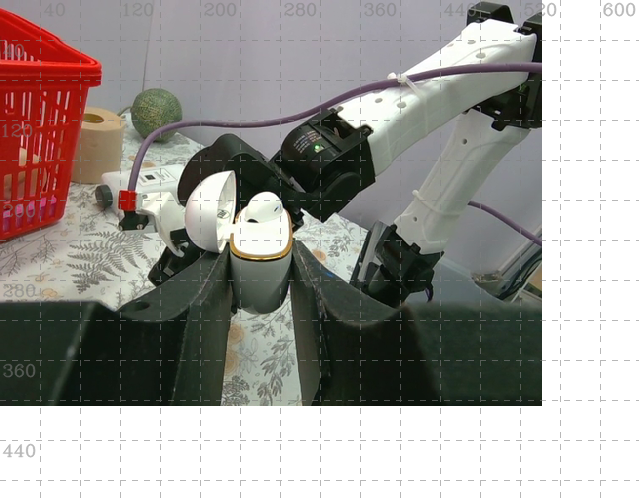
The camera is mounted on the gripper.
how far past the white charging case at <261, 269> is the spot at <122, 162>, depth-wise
roughly 22.7 in

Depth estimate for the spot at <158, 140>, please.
roughly 31.7 in

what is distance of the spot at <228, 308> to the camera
roughly 4.6 in

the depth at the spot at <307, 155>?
roughly 11.5 in

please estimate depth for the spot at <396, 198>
roughly 30.8 in

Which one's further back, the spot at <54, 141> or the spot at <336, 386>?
the spot at <54, 141>

